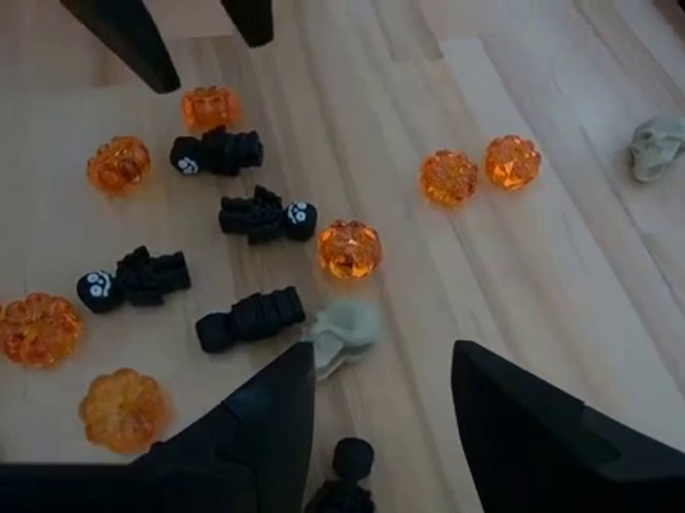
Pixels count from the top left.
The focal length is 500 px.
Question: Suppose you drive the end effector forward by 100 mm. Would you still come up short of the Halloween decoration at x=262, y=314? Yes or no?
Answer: no

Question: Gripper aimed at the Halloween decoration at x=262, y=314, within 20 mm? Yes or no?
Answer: no

